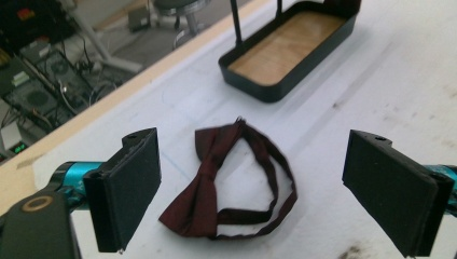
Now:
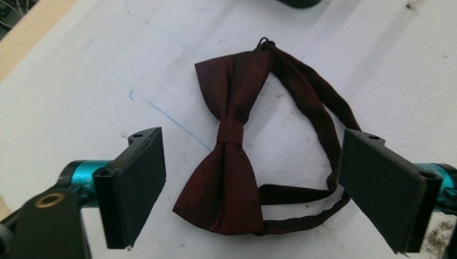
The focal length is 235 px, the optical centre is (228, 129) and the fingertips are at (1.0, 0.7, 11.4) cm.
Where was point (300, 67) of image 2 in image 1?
[259, 135]
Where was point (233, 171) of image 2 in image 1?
[203, 193]
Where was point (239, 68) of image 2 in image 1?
[221, 133]
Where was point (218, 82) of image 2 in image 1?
[206, 140]
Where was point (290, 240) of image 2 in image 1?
[238, 252]
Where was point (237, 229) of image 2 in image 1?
[198, 231]
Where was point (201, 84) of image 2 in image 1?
[195, 142]
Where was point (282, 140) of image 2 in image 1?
[243, 182]
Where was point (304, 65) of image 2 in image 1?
[263, 134]
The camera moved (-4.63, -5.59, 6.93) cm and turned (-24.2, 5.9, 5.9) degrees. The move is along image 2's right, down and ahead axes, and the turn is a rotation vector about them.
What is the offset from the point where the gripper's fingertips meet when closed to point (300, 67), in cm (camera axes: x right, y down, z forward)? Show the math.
Same point in image 1: (259, 135)
Lens distortion: small
With the camera's turn undone = (259, 135) rotated by (24.2, -5.9, -5.9) degrees = (231, 29)
Shift in x = 231 − 300 = -69 px
Pixels from centre = 231 − 228 = 3 px
Depth = (focal length × move right − pixels from centre × move ahead) ÷ shift = (235 × (-4.63) − 3 × 6.93) ÷ (-69) = (-1088.05 − 20.79) ÷ (-69) = -1108.84 ÷ (-69) = 16.1 cm
Right of the camera = (x − centre x) × depth ÷ focal length = (300 − 228) × 16.1 ÷ 235 = 4.9 cm
Down from the camera = (y − centre y) × depth ÷ focal length = (67 − 129) × 16.1 ÷ 235 = -4.2 cm
From the fingertips = (right, down, depth) − fingertips = (4.9, -4.2, 16.1) − (1.0, 0.7, 11.4) = (3.9, -4.9, 4.7) cm
Is that point where the fingertips would close? no
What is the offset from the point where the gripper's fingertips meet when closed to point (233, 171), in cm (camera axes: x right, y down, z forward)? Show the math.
Same point in image 1: (203, 193)
Lens distortion: small
With the camera's turn undone = (203, 193) rotated by (24.2, -5.9, -5.9) degrees = (180, 96)
Shift in y = 96 − 171 = -75 px
Pixels from centre = 96 − 129 = -33 px
Depth = (focal length × move down − pixels from centre × move ahead) ÷ shift = (235 × (-5.59) − (-33) × 6.93) ÷ (-75) = (-1313.65 − (-228.69)) ÷ (-75) = -1084.96 ÷ (-75) = 14.5 cm
Right of the camera = (x − centre x) × depth ÷ focal length = (233 − 228) × 14.5 ÷ 235 = 0.3 cm
Down from the camera = (y − centre y) × depth ÷ focal length = (171 − 129) × 14.5 ÷ 235 = 2.6 cm
From the fingertips = (right, down, depth) − fingertips = (0.3, 2.6, 14.5) − (1.0, 0.7, 11.4) = (-0.7, 1.9, 3.1) cm
Is that point where the fingertips would close? no
